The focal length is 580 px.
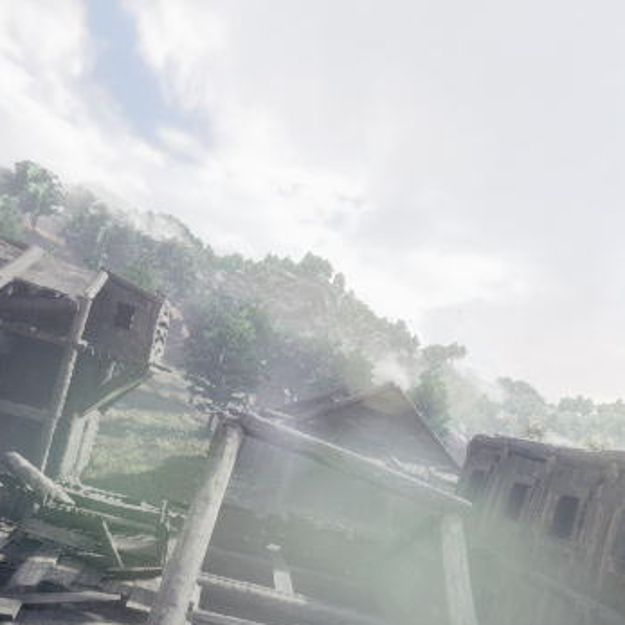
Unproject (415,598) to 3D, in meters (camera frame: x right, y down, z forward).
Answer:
(2.08, 5.86, 10.73)

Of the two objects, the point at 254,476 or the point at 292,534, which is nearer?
the point at 292,534

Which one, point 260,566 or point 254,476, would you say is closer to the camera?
point 260,566

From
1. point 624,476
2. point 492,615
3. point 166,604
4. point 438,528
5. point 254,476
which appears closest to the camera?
point 166,604

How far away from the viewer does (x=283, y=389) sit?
7000cm

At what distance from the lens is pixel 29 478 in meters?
13.8

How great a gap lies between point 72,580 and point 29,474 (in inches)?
245

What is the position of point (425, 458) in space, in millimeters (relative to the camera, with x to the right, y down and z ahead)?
(5395, 6991, 25961)

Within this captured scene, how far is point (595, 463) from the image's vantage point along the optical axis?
1087 centimetres

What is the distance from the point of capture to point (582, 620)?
9463 millimetres

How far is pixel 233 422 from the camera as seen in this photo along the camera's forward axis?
11.2m

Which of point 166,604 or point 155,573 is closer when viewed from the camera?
point 166,604

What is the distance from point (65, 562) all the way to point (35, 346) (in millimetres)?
16482

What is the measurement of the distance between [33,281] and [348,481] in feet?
51.0

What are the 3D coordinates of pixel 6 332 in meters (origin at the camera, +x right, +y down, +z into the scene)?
(-10.81, 1.04, 22.52)

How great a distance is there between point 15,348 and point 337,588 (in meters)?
17.0

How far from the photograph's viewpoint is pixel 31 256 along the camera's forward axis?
77.1 feet

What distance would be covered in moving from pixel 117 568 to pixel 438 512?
6244mm

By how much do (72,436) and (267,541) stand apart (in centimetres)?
1310

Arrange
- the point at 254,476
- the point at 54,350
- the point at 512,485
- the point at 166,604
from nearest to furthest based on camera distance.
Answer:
1. the point at 166,604
2. the point at 512,485
3. the point at 54,350
4. the point at 254,476

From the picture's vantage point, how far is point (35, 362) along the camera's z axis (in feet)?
78.5

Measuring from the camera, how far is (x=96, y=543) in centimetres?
951

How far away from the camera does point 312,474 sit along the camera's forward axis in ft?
80.2
